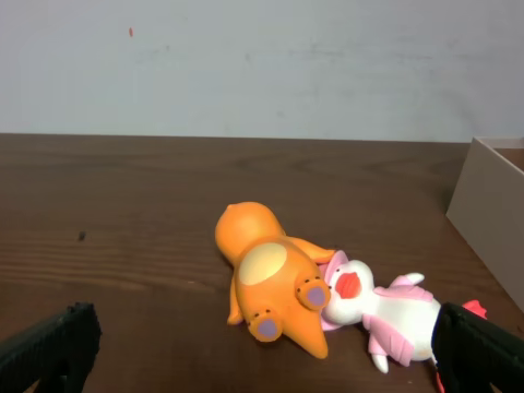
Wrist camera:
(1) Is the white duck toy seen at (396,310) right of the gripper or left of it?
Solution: Relative to the end effector, the white duck toy seen at (396,310) falls on the right.
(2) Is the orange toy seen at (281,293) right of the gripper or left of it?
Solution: Relative to the end effector, the orange toy seen at (281,293) falls on the right.
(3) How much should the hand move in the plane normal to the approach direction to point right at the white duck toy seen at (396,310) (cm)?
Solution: To line the gripper up with the white duck toy seen at (396,310) in its own frame, it should move 9.9 centimeters right and 11.5 centimeters down.
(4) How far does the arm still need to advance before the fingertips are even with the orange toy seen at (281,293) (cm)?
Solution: Looking down the gripper's axis, the fingertips are behind the orange toy seen at (281,293) by 12.0 centimeters.
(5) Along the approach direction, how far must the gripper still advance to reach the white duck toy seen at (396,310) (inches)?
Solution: The approach-axis offset between the TCP and the white duck toy seen at (396,310) is 4.9 inches.
